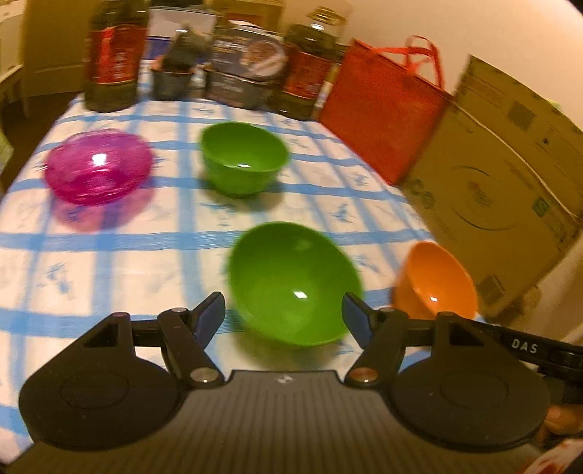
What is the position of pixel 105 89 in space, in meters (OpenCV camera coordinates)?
(-0.406, -0.321, 0.454)

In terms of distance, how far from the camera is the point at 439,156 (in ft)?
1.76

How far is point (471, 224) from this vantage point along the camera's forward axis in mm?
462

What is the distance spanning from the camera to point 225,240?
36.5 cm

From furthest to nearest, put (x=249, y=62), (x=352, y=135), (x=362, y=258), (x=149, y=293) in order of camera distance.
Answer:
(x=352, y=135), (x=249, y=62), (x=362, y=258), (x=149, y=293)

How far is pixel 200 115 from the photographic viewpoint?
589mm

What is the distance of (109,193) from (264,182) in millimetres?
223

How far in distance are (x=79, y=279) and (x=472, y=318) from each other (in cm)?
52.4

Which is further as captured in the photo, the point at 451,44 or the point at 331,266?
the point at 451,44

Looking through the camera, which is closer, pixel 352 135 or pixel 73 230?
pixel 73 230

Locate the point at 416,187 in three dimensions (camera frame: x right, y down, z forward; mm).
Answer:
(326, -109, 612)

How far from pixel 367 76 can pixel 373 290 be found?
1.781ft

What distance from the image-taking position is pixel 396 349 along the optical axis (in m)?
0.07

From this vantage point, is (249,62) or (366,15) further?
(366,15)

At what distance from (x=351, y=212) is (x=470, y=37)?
1.23 metres

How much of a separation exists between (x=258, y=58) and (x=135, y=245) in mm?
558

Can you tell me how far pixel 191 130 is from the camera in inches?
20.81

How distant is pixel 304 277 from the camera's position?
336 mm

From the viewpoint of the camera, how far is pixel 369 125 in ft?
2.14

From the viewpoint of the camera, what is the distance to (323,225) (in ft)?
1.49

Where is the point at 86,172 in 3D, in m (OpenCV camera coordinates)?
(-0.315, -0.093, 0.342)

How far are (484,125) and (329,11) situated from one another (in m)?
0.49

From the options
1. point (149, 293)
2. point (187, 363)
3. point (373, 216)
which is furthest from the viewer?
point (373, 216)
